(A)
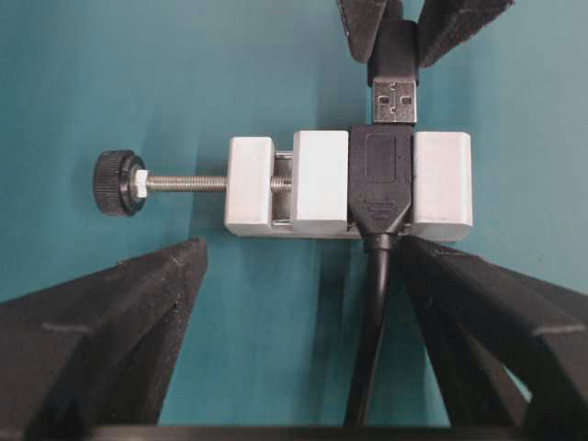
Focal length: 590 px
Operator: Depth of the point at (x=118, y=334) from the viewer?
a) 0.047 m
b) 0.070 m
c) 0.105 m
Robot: c)
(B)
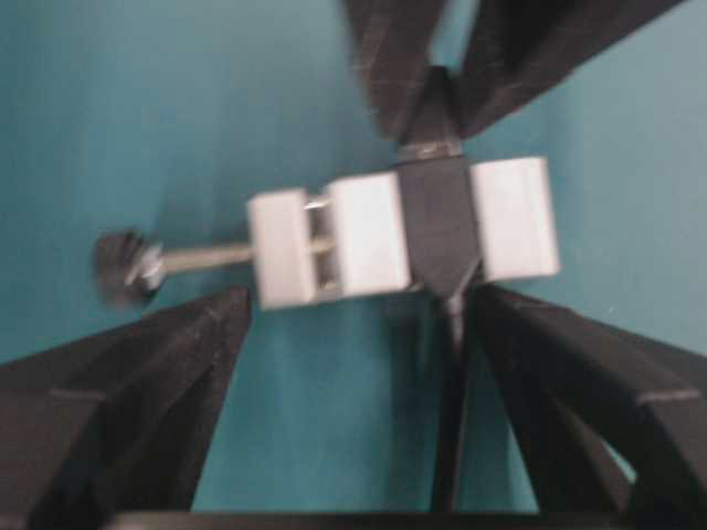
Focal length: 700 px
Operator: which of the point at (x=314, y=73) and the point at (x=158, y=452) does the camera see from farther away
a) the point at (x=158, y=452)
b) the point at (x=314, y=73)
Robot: b)
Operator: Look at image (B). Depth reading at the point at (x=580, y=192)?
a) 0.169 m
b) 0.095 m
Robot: a)
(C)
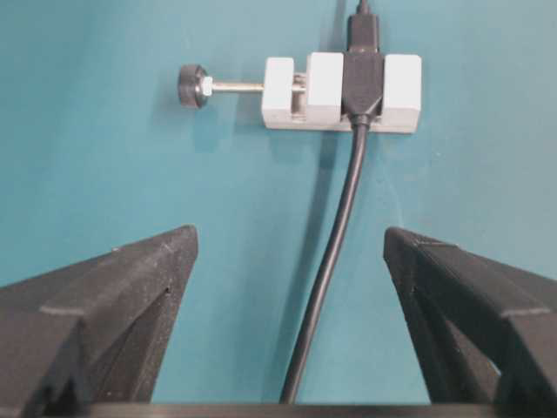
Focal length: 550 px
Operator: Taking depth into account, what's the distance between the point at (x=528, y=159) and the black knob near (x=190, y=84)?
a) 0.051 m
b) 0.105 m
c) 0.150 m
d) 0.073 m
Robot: c)
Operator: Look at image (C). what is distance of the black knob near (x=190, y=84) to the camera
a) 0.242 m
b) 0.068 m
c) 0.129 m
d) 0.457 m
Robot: a)
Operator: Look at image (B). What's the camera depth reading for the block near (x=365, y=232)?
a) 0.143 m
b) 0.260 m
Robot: a)
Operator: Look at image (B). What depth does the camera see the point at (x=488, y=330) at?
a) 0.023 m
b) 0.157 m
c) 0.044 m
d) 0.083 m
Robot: b)
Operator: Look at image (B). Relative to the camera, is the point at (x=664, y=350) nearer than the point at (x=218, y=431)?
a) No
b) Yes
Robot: b)
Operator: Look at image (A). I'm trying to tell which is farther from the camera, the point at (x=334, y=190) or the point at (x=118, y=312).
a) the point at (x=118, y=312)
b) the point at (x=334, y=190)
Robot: b)
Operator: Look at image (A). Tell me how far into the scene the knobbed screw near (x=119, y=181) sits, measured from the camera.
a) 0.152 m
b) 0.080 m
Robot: a)
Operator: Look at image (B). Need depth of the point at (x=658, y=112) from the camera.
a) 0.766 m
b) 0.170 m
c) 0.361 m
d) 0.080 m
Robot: b)
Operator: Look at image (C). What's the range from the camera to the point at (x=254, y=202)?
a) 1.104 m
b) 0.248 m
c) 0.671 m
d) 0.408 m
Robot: b)
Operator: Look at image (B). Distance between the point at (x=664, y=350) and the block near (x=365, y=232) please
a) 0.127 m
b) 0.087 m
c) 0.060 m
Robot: c)
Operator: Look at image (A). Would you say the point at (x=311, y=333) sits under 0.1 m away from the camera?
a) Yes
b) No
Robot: b)
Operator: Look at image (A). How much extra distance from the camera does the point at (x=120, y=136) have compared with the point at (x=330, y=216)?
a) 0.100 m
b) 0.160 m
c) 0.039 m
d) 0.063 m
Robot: c)
